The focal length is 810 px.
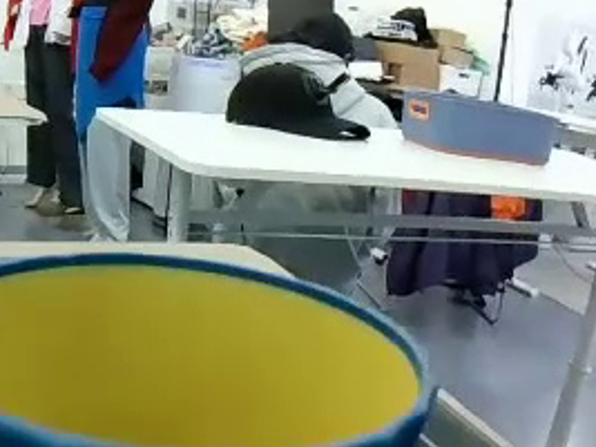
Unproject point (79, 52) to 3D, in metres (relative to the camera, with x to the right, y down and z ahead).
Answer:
(-0.967, -0.794, 3.529)

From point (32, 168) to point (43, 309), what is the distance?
4296mm

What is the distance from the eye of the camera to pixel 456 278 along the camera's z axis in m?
3.506

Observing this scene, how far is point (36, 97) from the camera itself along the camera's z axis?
3820mm

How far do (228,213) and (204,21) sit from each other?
11.304 ft

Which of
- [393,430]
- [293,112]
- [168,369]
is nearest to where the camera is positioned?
[393,430]

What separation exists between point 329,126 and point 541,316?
2.409 m

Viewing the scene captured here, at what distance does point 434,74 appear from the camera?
4234 millimetres

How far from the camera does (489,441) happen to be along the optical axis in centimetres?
34.4

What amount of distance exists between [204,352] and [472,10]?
5016 mm

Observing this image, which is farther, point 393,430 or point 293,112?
point 293,112

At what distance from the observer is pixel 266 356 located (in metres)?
0.126

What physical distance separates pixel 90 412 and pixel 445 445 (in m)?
0.251

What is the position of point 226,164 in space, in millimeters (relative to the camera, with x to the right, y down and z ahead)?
(-93, -79, 1069)

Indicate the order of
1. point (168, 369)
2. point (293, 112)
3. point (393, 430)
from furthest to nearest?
1. point (293, 112)
2. point (168, 369)
3. point (393, 430)

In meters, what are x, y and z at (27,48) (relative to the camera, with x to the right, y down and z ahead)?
(-1.309, -0.900, 3.806)

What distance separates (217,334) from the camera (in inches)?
5.15

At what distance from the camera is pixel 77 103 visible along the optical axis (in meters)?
3.600

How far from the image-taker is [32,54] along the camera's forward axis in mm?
3791

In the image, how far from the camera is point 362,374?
0.115 meters

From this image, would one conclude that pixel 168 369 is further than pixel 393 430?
Yes
